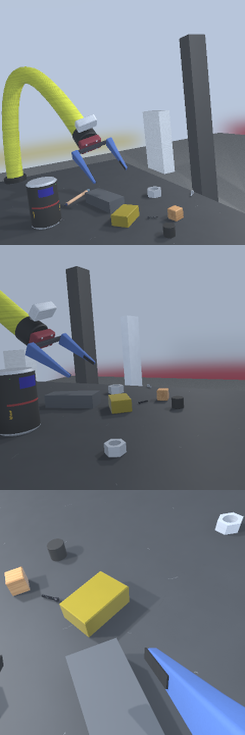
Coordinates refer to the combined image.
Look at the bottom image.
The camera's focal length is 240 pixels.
Given the nut at pixel [229, 527] and the cube at pixel [17, 581], the farther one from the lens is the nut.
The camera is separated from the cylinder at pixel [56, 550] by 329 millimetres.
In the comparison between the block at pixel [118, 713] and the point at [23, 627], the closer to the camera is the block at pixel [118, 713].
